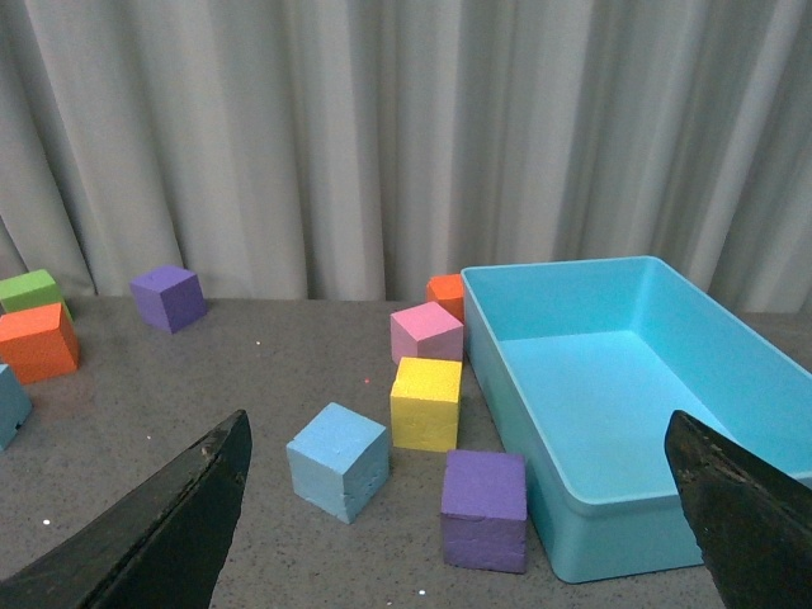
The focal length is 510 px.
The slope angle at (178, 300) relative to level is 83°.
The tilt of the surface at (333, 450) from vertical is 89°.
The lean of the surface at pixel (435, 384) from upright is 89°.
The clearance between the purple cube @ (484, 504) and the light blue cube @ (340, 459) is 0.054m.
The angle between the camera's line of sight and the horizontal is 30°.
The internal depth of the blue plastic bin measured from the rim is 0.097m.
